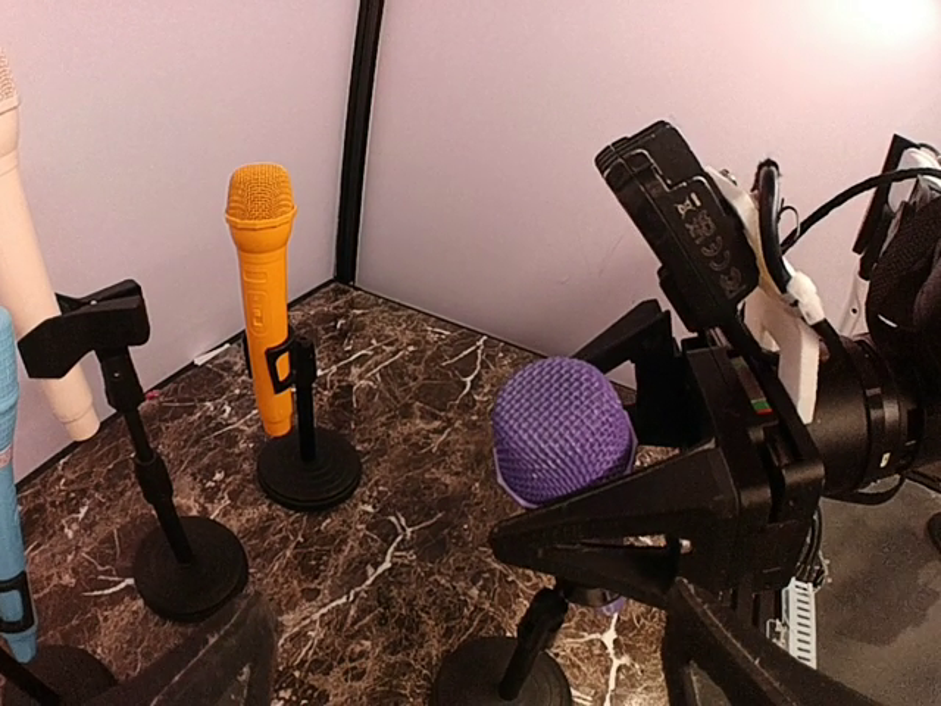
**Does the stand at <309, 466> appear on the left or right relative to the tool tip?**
Left.

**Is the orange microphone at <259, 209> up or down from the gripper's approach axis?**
Up.

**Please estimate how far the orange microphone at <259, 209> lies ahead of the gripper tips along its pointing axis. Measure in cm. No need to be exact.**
About 25 cm.

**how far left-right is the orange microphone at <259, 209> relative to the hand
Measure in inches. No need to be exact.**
Left by 5 in.

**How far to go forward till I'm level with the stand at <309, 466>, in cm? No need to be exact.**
About 34 cm.

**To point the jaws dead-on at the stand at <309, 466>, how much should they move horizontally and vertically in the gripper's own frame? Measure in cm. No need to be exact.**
Left by 16 cm, then down by 22 cm.

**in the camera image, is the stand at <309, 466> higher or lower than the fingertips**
Higher.

